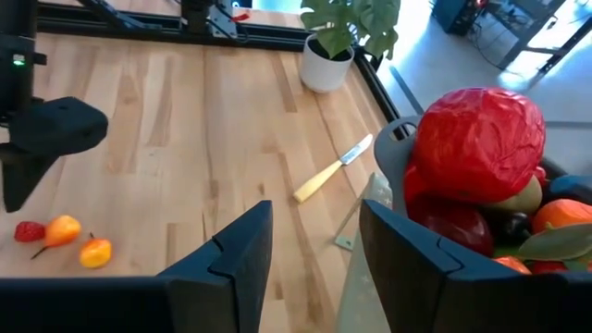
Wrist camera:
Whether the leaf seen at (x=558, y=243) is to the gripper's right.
yes
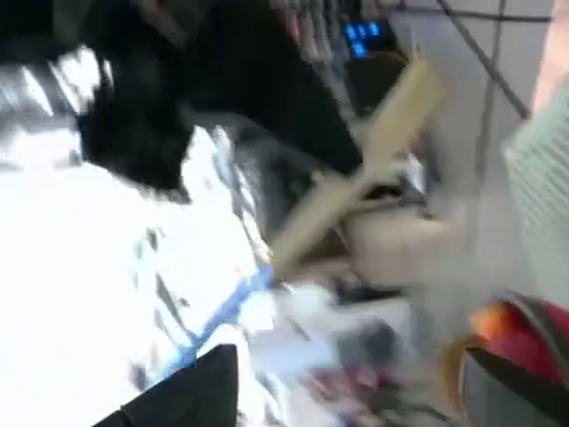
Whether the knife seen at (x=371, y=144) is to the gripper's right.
yes
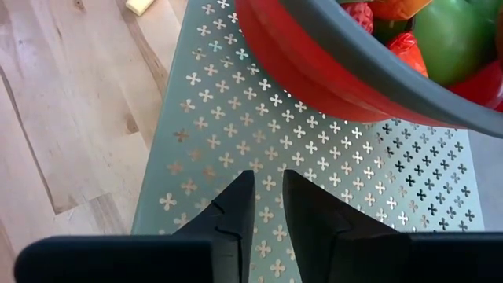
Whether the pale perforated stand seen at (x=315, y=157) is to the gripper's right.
yes
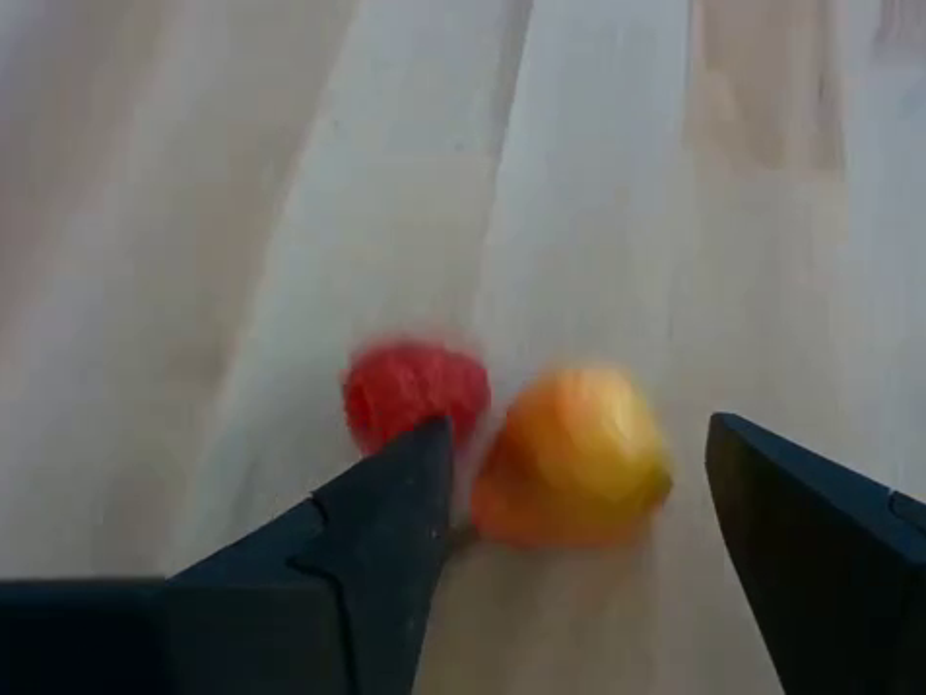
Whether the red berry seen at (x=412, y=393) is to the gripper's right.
no
